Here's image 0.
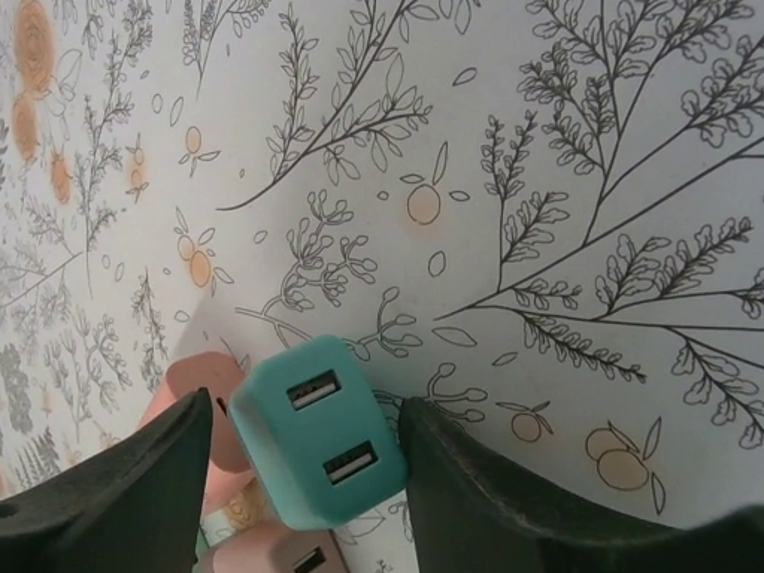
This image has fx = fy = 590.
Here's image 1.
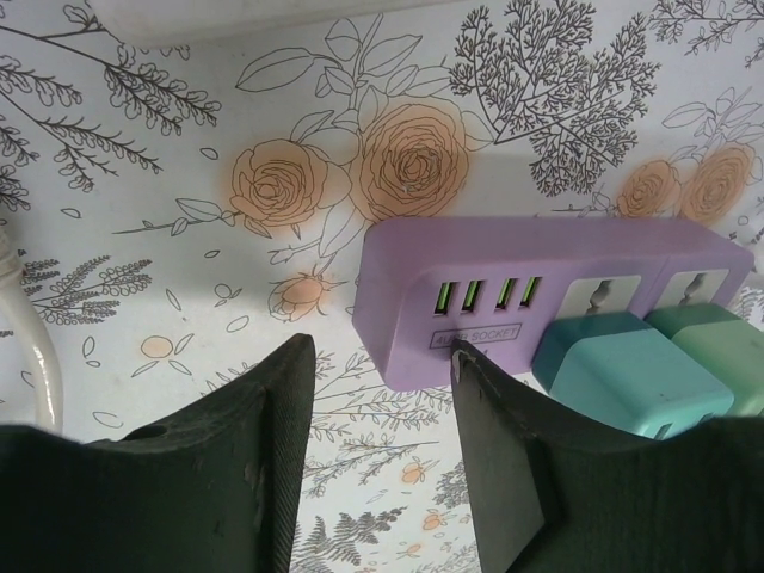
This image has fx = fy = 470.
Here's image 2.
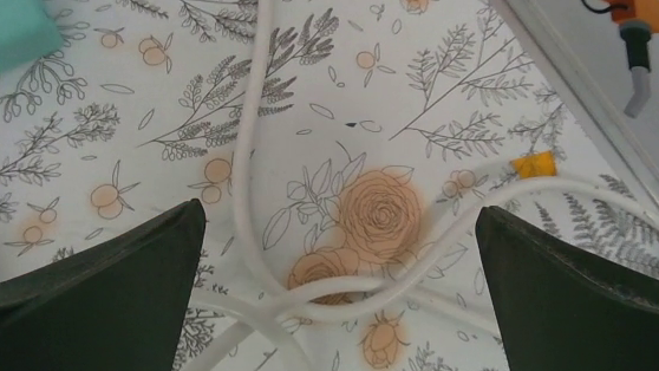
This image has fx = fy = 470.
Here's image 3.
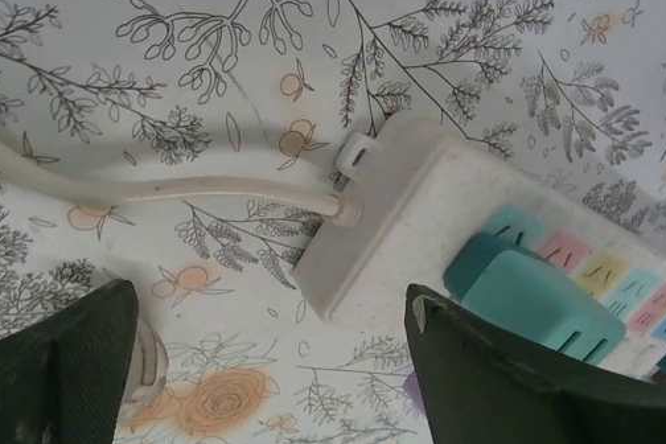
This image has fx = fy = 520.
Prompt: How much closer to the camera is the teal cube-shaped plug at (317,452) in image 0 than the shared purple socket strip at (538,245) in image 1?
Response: 0.9 in

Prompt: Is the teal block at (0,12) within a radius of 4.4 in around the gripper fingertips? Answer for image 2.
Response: no

